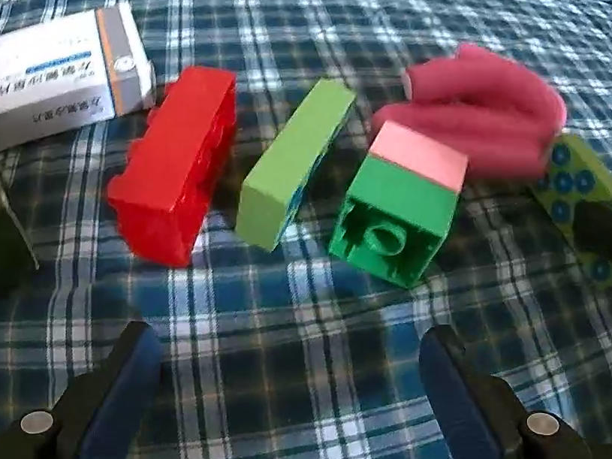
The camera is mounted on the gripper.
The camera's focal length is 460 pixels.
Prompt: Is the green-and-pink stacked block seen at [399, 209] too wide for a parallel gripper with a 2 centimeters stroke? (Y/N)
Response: Y

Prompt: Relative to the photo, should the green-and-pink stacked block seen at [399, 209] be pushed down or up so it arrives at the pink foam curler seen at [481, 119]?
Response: Up

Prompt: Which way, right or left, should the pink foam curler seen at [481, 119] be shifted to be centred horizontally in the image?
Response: Left

